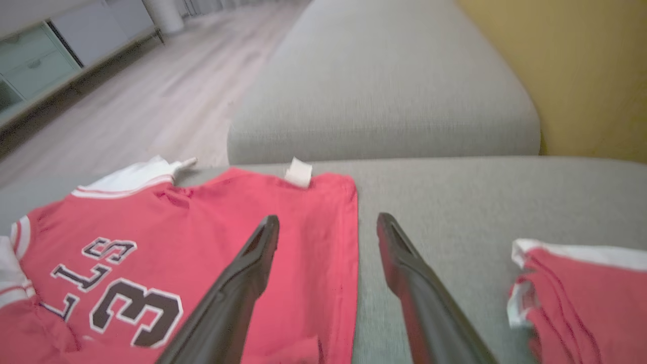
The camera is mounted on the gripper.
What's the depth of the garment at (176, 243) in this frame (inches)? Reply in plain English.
In camera coordinates, the garment at (176, 243) has a depth of 9.1 inches.
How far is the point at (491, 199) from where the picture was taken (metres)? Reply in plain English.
The point at (491, 199) sits 0.232 metres from the camera.
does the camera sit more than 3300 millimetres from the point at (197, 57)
nope
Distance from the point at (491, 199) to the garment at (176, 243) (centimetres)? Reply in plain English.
The actual distance between the garment at (176, 243) and the point at (491, 199) is close to 29.7 centimetres.
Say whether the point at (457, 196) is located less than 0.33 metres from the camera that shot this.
yep
